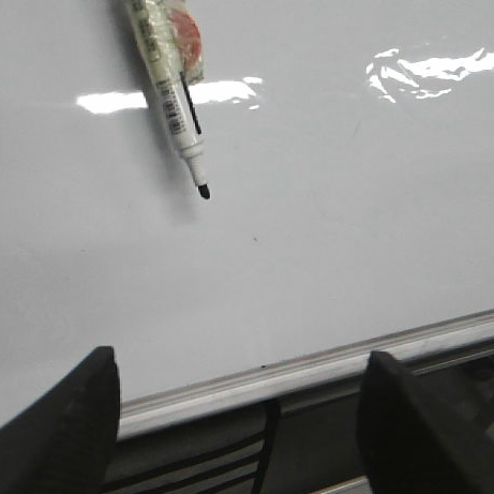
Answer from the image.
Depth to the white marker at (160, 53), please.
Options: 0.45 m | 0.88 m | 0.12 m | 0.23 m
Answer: 0.23 m
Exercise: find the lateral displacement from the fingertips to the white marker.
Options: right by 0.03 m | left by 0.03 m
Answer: left by 0.03 m
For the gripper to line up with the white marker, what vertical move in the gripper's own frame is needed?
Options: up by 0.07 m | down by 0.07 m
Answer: up by 0.07 m
